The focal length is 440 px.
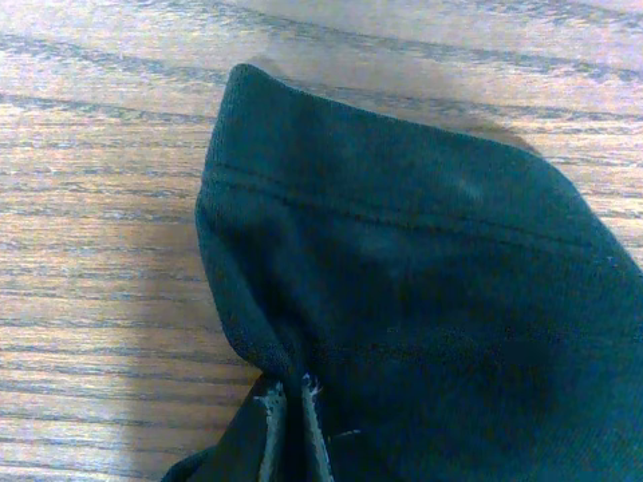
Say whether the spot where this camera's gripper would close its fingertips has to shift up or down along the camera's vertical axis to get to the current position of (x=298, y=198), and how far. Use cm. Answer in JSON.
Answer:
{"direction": "up", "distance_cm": 4.4}

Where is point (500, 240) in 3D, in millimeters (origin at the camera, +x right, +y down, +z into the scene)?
(41, 0, 103)

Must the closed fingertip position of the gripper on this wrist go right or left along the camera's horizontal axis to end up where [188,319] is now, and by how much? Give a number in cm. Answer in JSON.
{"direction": "left", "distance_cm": 2.4}

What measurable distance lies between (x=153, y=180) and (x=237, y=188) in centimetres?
2.1

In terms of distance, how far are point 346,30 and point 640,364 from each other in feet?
0.346

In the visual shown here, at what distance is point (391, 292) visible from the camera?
103 mm

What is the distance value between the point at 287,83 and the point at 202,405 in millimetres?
78

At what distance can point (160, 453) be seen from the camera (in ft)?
0.315

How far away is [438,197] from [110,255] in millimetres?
78

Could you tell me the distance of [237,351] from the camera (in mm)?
97

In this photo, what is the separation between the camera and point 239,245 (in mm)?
101

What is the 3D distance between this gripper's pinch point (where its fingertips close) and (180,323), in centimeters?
3.0

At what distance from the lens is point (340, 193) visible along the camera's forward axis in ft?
0.338

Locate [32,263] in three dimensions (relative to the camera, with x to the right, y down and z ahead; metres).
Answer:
(-0.069, 0.005, 0.099)

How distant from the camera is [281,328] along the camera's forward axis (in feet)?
0.327

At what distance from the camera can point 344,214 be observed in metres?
0.103

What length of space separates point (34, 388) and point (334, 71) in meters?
0.103

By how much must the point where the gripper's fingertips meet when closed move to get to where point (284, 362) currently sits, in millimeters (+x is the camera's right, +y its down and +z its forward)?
(-1, -7, 1)

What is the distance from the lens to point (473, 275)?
4.07 inches

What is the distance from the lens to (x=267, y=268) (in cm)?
10.1

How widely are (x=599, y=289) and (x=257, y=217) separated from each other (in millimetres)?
82

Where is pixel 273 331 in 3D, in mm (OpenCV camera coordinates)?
(-11, 21, 98)
